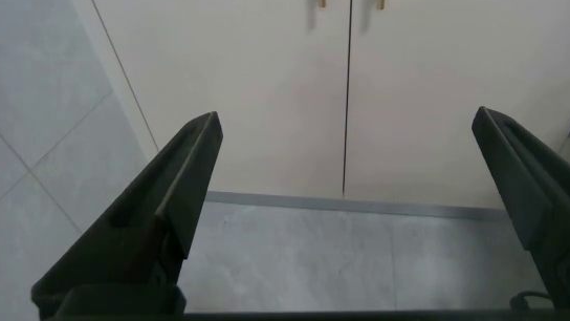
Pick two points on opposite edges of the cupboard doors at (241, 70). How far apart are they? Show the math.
Real span: about 39.4 cm
Endpoints: (124, 70), (347, 70)
Apparent span = 347 - 124 = 223 px
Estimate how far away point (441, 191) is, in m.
0.711
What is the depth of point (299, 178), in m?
0.734
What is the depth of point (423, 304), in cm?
69.5
